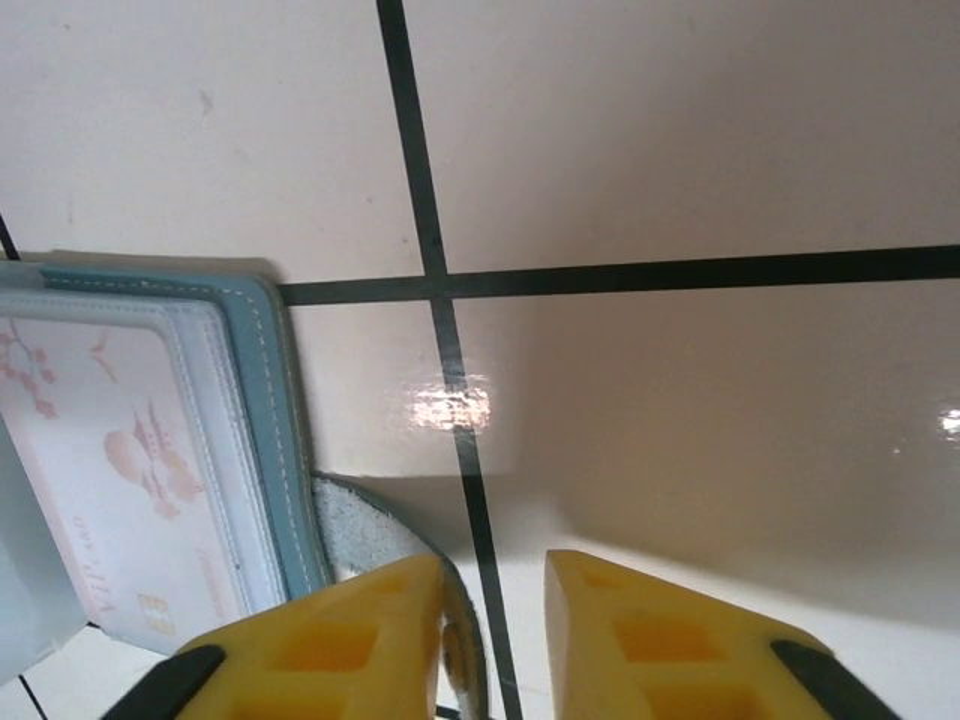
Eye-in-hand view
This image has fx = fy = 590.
depth at the blossom-printed card located at <95, 411>: 4.9 inches.
L/R of the blossom-printed card located at <95, 411> w.r.t. gripper: Left.
up/down move to align with the blossom-printed card located at <95, 411> (tool frame): 0.3 inches up.
